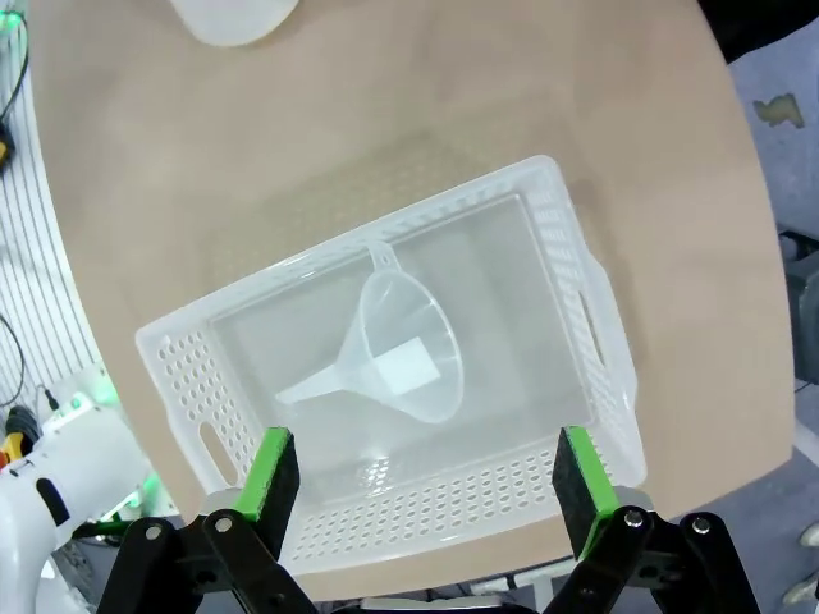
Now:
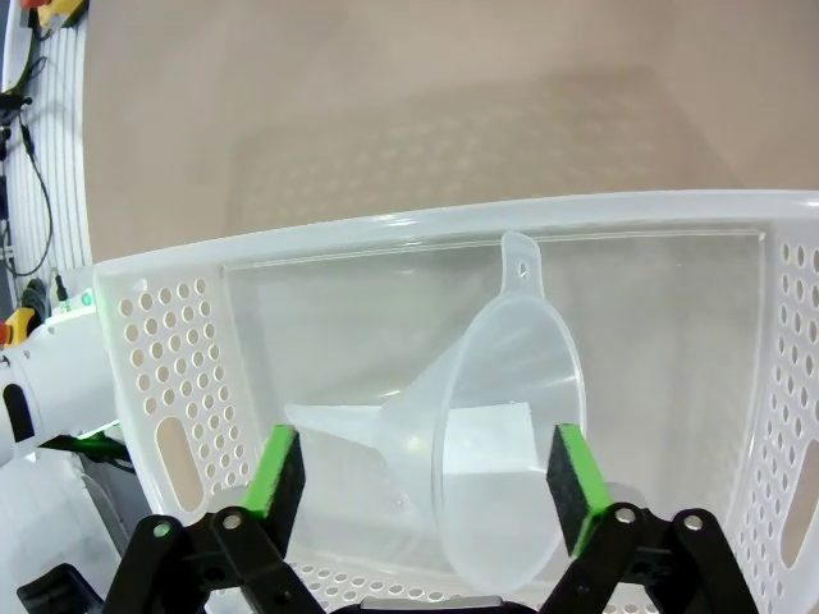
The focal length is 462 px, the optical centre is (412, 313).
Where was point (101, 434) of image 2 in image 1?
[116, 514]
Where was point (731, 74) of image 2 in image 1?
[475, 114]
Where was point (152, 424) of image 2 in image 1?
[195, 426]
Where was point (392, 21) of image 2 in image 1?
[277, 142]
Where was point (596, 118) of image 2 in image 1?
[404, 167]
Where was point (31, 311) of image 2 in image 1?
[19, 434]
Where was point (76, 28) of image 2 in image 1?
[2, 179]
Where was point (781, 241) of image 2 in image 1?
[528, 193]
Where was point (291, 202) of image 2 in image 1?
[244, 267]
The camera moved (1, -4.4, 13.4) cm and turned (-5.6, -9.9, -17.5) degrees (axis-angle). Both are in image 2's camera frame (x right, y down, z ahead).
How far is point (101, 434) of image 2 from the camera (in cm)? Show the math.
Match in image 1: (116, 514)
Lens distortion: too large to triangulate
Depth by eye ≈ 48.6 cm
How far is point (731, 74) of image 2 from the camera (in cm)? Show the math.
Match in image 1: (475, 114)
Lens distortion: too large to triangulate
Depth by eye ≈ 13.4 cm
